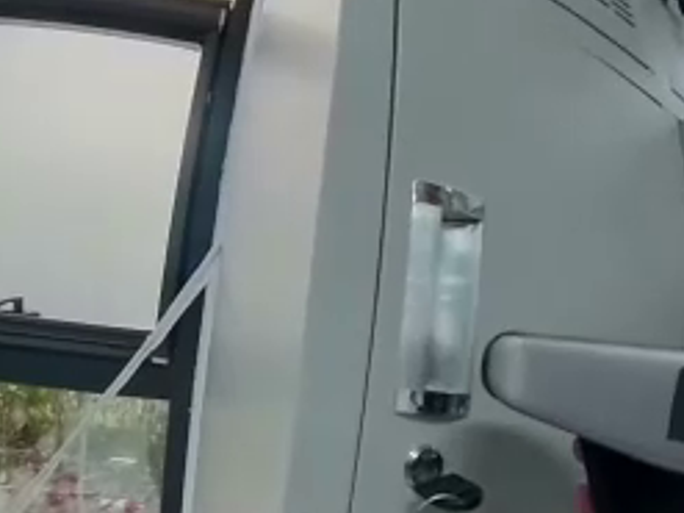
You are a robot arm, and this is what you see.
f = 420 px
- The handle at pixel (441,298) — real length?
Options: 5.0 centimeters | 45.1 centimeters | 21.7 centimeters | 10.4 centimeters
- 10.4 centimeters
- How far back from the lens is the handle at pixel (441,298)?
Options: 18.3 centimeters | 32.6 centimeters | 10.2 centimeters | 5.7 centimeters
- 18.3 centimeters
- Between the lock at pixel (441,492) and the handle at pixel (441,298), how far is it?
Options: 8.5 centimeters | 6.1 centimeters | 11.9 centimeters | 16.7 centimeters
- 8.5 centimeters
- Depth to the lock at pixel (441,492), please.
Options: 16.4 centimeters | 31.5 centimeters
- 16.4 centimeters
